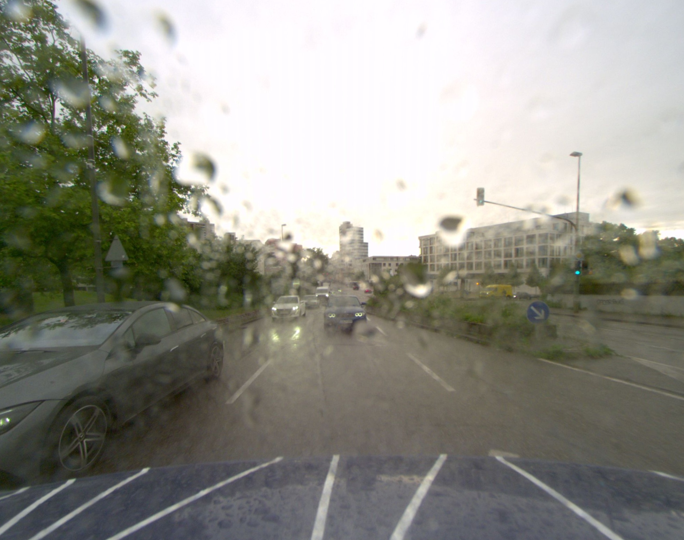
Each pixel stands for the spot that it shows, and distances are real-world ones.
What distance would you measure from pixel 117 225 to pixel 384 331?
34.5 feet

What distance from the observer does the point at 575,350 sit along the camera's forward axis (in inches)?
281

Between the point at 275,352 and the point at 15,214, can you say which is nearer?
the point at 275,352

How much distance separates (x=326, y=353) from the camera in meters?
8.55

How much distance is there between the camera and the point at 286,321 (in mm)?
18207

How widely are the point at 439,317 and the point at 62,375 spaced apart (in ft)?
37.0

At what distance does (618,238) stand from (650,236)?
52.2 ft

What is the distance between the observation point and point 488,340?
29.1 ft

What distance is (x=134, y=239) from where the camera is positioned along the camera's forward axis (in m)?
14.2

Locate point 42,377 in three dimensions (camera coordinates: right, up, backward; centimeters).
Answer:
(-275, -99, -279)

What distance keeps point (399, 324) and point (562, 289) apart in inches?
632

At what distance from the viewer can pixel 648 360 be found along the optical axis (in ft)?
22.5

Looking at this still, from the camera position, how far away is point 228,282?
23071 mm

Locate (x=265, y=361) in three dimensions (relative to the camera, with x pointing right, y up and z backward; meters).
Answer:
(-1.88, -2.26, -7.57)

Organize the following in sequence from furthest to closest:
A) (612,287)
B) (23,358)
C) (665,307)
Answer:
1. (612,287)
2. (665,307)
3. (23,358)

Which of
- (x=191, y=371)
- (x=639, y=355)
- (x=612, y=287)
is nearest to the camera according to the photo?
(x=191, y=371)

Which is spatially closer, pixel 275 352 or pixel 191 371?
pixel 191 371

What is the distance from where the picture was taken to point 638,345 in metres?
8.71

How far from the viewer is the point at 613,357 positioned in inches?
268

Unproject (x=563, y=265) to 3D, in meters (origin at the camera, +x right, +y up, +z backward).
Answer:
(20.11, 0.28, -29.36)

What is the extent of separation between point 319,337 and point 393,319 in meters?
5.41

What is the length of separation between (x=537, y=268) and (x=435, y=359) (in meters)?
78.9
